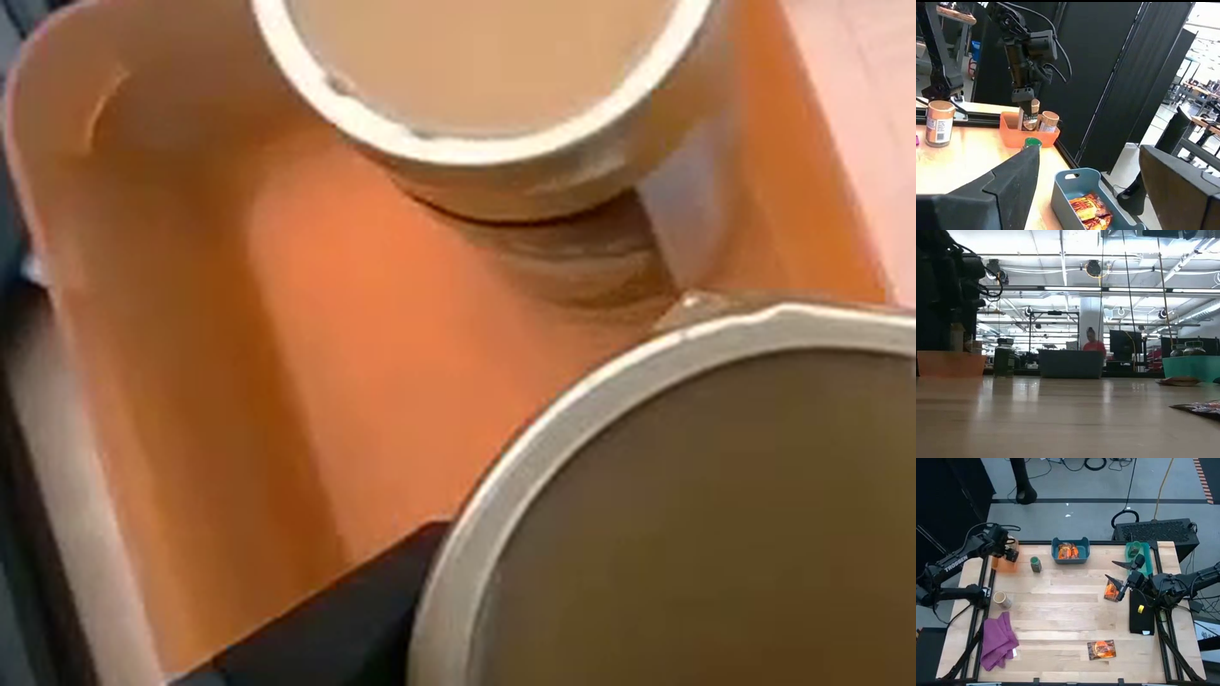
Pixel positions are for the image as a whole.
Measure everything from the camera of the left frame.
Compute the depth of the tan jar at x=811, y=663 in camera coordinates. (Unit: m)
0.079 m
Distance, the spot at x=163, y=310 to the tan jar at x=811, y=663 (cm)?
16.8 cm
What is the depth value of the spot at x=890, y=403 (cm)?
7.9 cm
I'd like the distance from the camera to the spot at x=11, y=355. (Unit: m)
0.269 m
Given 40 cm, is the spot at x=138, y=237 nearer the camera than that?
yes
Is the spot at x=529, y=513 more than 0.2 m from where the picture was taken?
no
